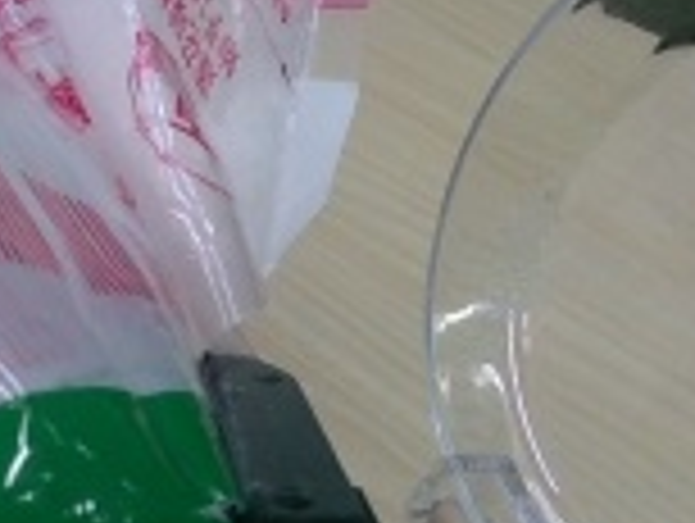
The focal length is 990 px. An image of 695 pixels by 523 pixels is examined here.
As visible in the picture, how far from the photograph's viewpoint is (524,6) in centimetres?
52.4

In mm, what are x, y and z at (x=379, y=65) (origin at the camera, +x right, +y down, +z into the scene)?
(11, -82, 447)

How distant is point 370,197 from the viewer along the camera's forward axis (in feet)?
1.220

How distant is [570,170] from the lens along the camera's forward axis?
14.6cm

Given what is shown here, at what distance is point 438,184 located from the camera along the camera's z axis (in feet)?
1.274

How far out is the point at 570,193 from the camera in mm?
148

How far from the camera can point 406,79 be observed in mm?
443

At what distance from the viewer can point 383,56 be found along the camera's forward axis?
17.93 inches

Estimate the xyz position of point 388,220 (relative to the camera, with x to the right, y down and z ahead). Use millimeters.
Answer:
(12, -14, 363)

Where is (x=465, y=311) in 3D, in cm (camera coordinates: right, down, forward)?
(1.6, 0.7, 14.6)

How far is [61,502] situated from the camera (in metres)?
0.071

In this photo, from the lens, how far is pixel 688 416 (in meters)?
0.320
